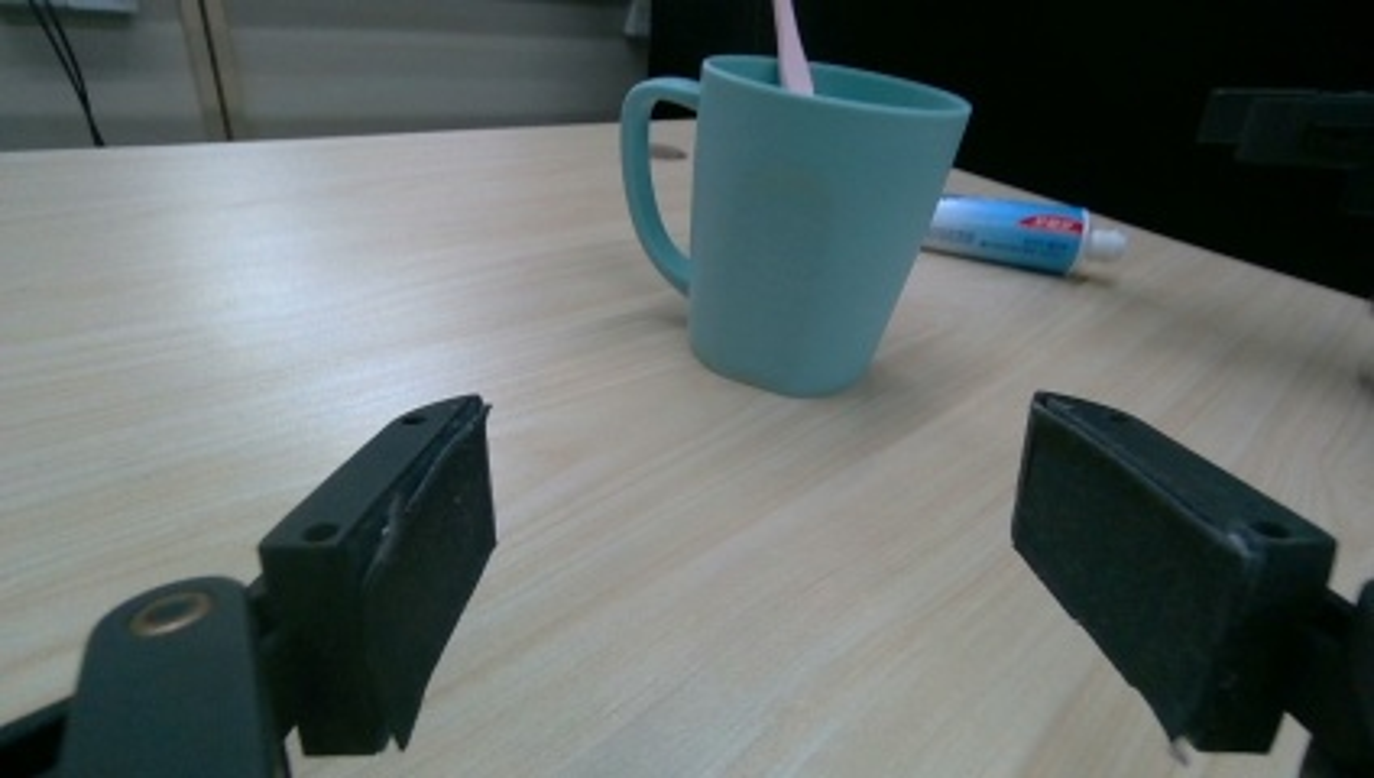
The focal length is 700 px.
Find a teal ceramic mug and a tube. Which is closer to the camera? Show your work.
Teal ceramic mug: at (821, 166), depth ≈ 20.2 cm
Tube: at (1038, 235), depth ≈ 38.7 cm
Comparison: 20.2 < 38.7
Closer: teal ceramic mug
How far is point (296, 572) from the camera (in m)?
0.06
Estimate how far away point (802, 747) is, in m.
0.14
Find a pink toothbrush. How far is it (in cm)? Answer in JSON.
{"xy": [795, 69], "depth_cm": 25.1}
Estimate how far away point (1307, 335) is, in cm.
37.7
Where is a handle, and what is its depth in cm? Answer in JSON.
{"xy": [659, 89], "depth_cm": 24.8}
